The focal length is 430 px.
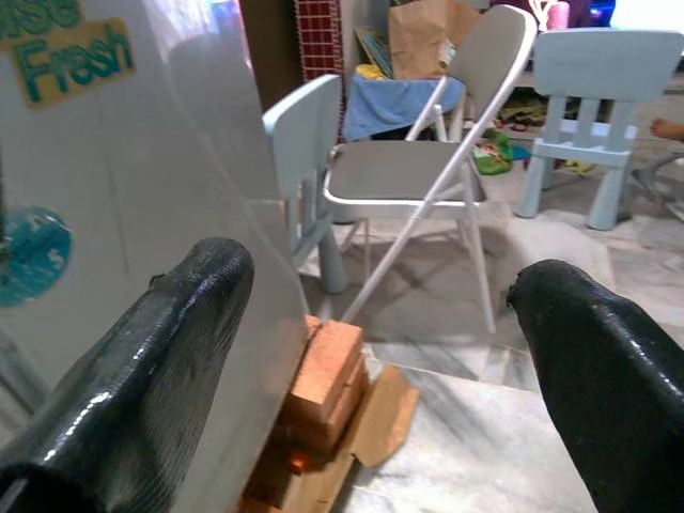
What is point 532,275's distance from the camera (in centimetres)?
9.7

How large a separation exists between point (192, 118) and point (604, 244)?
51.36 inches

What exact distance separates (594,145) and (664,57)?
0.286 metres

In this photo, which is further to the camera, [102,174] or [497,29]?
[497,29]

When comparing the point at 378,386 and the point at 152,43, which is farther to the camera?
the point at 378,386

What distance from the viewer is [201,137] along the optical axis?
1.647 ft

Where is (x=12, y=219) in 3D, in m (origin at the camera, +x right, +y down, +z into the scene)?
(-0.236, -0.024, 0.301)

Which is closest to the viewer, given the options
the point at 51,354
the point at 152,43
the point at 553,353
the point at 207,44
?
the point at 553,353

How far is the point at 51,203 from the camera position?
0.327 m

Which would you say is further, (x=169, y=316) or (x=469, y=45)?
(x=469, y=45)

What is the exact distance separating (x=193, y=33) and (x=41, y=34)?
0.196 m

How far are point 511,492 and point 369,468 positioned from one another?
268 millimetres

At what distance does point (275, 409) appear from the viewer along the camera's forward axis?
28.76 inches

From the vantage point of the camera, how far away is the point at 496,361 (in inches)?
39.94

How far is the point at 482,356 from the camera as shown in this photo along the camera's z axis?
40.48 inches

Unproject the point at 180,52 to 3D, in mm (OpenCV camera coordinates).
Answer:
(-177, -218, 459)

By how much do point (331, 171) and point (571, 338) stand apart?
0.976 metres

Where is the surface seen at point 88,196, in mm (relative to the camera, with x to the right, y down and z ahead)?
(-216, -49, 357)

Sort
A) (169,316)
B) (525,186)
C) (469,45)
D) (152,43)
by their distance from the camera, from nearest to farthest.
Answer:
1. (169,316)
2. (152,43)
3. (469,45)
4. (525,186)

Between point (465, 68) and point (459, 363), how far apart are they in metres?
0.698

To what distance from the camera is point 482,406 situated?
3.034 ft

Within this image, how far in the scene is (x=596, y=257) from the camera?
4.217 ft

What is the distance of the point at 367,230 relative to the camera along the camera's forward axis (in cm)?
121.7
